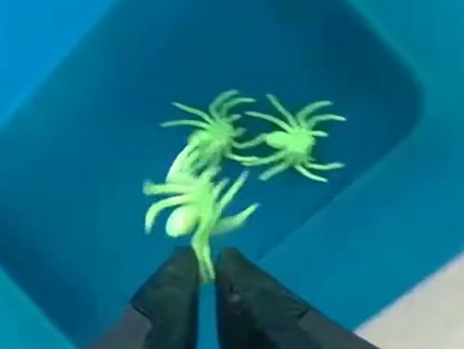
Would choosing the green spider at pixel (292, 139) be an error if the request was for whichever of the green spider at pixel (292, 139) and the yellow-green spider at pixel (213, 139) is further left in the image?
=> yes
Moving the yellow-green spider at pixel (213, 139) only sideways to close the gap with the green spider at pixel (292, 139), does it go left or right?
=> right
